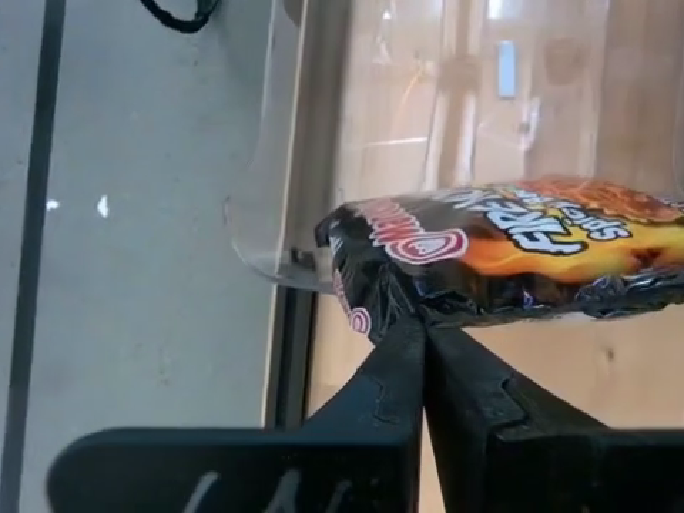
(1) If you measured from the camera, would pixel (194,77) or pixel (301,210) be closer? Reply in plain English.
Solution: Of pixel (194,77) and pixel (301,210), the lower depth value goes to pixel (301,210).
(2) Nearer to camera: pixel (37,482), or pixel (341,61)? Reply in plain English.
Solution: Comparing pixel (37,482) with pixel (341,61), the nearer to the camera is pixel (341,61).
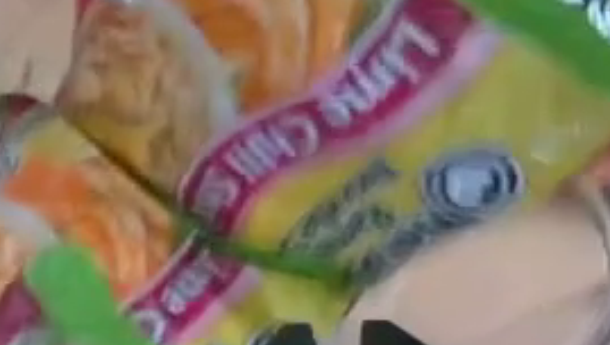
(3) If you measured from the camera, would pixel (143,250) or pixel (425,323) be closer? Reply in plain English.
Solution: Of pixel (143,250) and pixel (425,323), the lower depth value goes to pixel (143,250).
(4) Nearer to camera: pixel (119,282), or pixel (563,78)? Reply in plain English.
Solution: Comparing pixel (119,282) with pixel (563,78), the nearer to the camera is pixel (563,78).
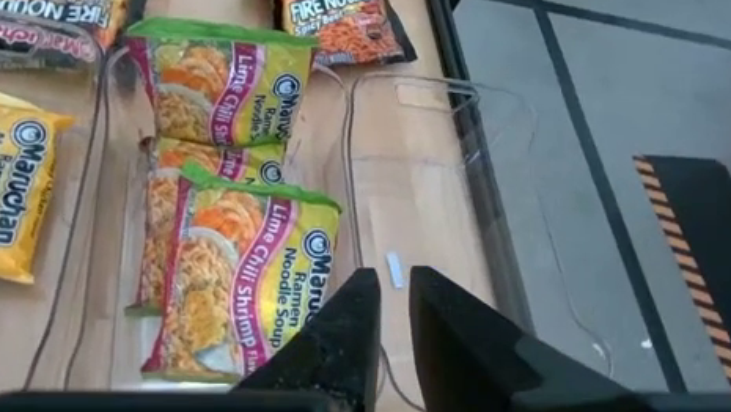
(5) If you measured from the camera, would pixel (595,99) or pixel (679,316) be closer? Reply in plain English.
Solution: Of pixel (595,99) and pixel (679,316), the lower depth value goes to pixel (679,316).
(6) Nearer to camera: pixel (90,32), or pixel (505,60)? Reply in plain English.
Solution: Comparing pixel (90,32) with pixel (505,60), the nearer to the camera is pixel (90,32).
